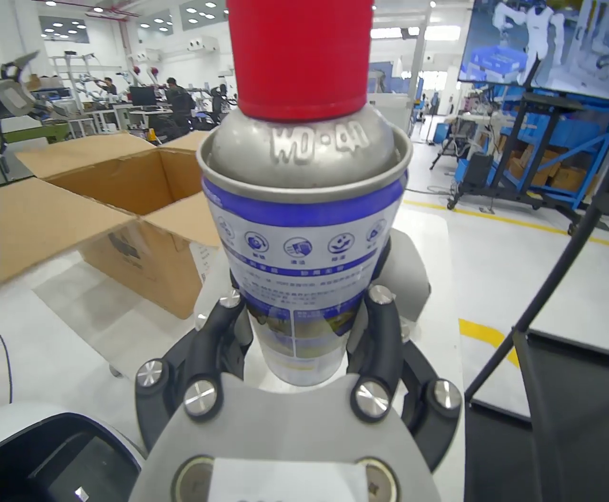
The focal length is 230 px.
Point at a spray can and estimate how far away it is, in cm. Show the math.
Location: (304, 246)
Edge pixels: (205, 193), (402, 193)
Span in the image = 402 - 205 = 197 px
True span ≈ 5.4 cm
Depth = focal length × true span / span in the image = 230 × 5.4 / 197 = 6.3 cm
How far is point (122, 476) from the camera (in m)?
0.42
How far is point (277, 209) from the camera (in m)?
0.05
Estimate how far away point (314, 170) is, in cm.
5.2
